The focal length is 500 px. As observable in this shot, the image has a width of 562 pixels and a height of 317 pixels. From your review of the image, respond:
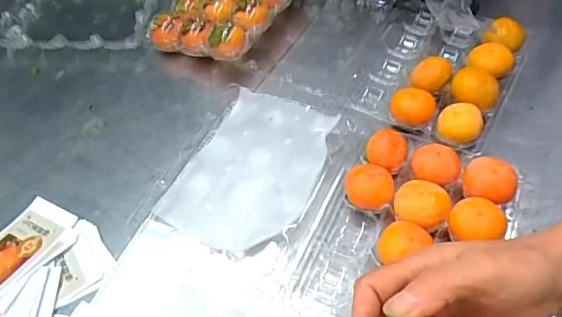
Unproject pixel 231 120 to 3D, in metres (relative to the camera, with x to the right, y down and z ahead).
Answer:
(-0.059, -0.046, 0.597)

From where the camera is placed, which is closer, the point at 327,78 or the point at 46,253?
the point at 46,253

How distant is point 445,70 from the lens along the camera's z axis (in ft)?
1.906

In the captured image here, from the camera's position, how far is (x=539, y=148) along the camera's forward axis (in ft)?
1.797

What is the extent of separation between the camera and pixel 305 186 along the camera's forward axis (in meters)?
0.537

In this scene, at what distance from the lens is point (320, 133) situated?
561 millimetres

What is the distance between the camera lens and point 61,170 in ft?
1.896

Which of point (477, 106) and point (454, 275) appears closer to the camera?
point (454, 275)

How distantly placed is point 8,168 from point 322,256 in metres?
0.384

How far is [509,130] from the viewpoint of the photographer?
1.854 ft

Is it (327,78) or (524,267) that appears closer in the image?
(524,267)

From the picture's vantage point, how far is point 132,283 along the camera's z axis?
0.482m

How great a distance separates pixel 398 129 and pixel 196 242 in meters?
0.258

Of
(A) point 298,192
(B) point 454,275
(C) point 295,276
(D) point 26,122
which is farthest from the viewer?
(D) point 26,122

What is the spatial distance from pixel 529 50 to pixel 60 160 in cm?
60.4

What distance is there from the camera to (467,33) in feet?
2.137

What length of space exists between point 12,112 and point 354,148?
44.7 cm

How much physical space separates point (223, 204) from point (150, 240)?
0.280 feet

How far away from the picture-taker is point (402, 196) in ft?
1.571

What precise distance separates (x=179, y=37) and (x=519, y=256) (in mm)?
517

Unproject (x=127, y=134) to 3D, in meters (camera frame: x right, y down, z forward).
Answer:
(-0.189, -0.029, 0.610)

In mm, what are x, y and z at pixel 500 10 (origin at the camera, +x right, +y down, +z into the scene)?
(313, -211, 707)

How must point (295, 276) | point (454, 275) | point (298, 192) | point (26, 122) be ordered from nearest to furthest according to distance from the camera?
1. point (454, 275)
2. point (295, 276)
3. point (298, 192)
4. point (26, 122)
